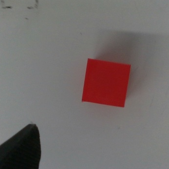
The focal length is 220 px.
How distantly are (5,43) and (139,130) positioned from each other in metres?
0.22

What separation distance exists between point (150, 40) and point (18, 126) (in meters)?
0.22

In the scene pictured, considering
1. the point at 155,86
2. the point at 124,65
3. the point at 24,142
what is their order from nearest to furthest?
the point at 24,142 < the point at 124,65 < the point at 155,86

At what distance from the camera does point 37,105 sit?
31.2 centimetres

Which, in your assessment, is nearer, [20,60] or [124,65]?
[124,65]

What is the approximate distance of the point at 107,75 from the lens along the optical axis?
0.25 meters

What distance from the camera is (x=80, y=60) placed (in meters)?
0.30

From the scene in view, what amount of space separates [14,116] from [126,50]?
182mm

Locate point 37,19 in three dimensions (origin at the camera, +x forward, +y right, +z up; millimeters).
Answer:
(306, -65, 89)

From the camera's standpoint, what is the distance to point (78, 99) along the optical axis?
0.30 metres

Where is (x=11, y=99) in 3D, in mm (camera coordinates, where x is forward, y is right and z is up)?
(316, -103, -21)

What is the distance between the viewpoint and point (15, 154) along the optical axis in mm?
91

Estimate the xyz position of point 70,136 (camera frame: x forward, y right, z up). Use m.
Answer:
(0.309, -0.020, -0.072)

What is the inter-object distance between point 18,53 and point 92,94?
129 mm

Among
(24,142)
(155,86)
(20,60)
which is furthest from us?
(20,60)

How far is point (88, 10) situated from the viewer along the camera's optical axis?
29.8cm

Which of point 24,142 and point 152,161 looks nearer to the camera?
point 24,142

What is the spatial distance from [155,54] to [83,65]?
0.319ft

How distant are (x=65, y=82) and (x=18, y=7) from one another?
12.1 cm

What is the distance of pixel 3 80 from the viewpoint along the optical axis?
316 millimetres

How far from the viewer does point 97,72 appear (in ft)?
0.83

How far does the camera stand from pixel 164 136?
294 mm

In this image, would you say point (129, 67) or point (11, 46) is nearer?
point (129, 67)
